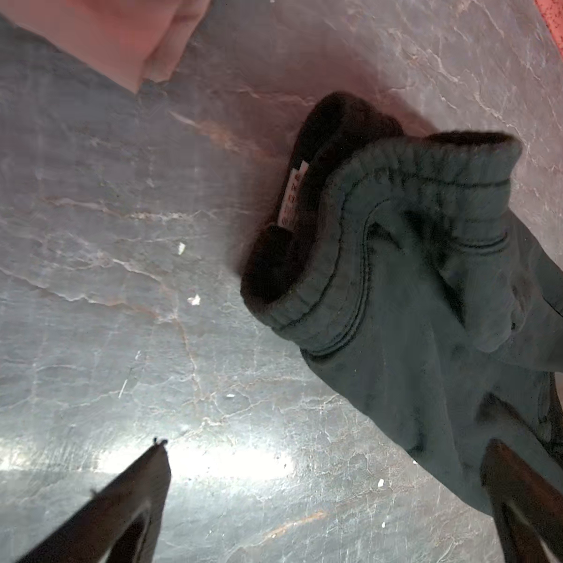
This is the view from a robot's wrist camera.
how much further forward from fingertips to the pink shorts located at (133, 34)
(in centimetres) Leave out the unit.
10.0
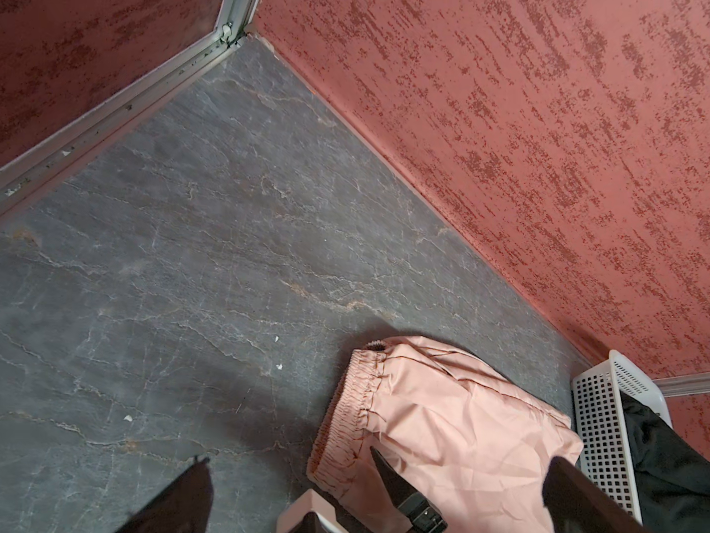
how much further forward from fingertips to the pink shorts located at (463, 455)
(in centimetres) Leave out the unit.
24.0
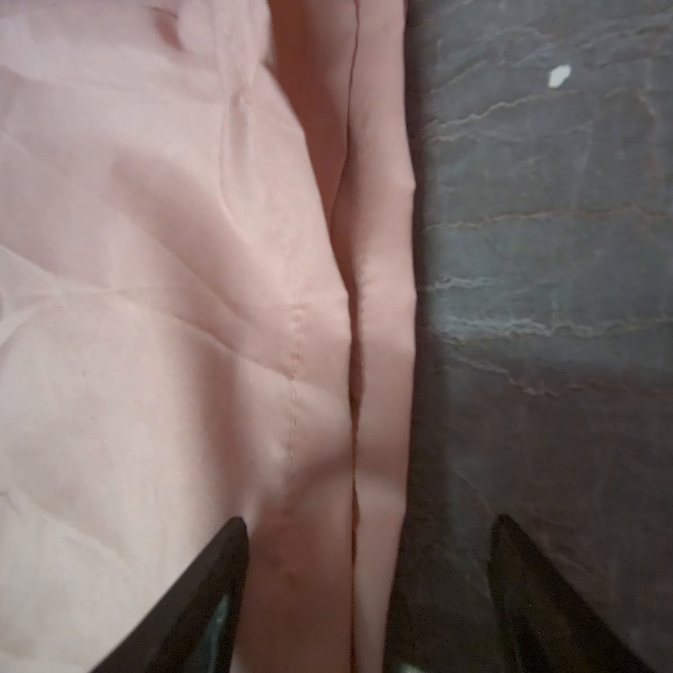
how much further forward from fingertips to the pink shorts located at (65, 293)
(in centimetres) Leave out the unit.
5.9
